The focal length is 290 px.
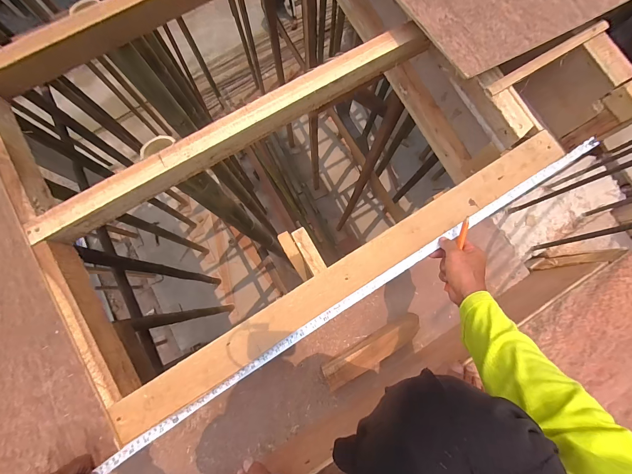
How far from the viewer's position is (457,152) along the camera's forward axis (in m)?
0.833

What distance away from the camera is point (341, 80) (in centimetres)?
63.7

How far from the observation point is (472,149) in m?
0.792

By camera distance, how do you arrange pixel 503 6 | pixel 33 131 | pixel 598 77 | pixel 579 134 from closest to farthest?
pixel 503 6, pixel 598 77, pixel 579 134, pixel 33 131

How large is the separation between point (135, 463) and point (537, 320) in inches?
34.50

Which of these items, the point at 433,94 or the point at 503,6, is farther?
the point at 433,94

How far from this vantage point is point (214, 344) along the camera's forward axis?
525 millimetres

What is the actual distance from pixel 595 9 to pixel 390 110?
744 mm

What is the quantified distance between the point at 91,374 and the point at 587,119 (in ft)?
3.953

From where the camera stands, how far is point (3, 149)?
1.929 feet

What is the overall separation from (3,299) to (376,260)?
0.672m

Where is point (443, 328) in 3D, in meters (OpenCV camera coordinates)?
(0.310, 0.223, 0.711)

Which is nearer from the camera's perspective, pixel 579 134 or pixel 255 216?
pixel 579 134

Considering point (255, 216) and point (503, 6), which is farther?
point (255, 216)

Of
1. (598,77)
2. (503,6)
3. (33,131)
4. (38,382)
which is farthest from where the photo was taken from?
(33,131)

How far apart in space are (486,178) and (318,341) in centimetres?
51.6

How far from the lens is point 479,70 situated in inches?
21.52

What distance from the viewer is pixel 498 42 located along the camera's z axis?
56.9cm

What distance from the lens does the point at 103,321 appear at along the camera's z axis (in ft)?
1.849

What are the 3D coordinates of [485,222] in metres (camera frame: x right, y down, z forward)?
(0.446, -0.038, 0.763)

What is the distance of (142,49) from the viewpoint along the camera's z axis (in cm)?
121.7

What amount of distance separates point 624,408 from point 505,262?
339 mm

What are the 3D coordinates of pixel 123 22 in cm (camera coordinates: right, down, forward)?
(-46.0, -51.3, 69.5)
